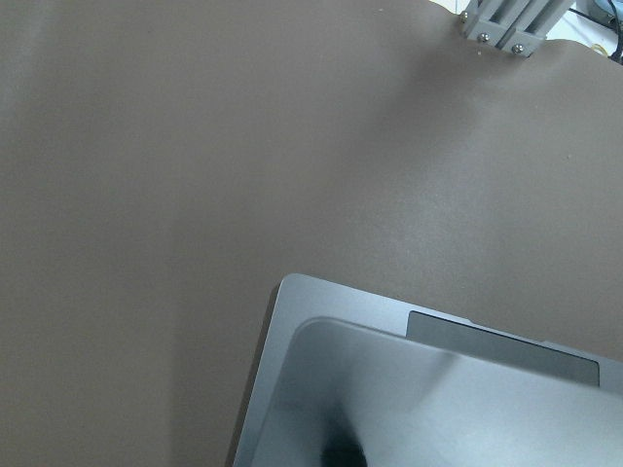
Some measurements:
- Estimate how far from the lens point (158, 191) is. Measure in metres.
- ~0.297 meters.
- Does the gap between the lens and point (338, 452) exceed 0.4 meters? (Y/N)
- N.
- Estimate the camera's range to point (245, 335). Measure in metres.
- ~0.275 meters.
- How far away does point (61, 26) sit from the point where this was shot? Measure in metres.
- ~0.327 meters.
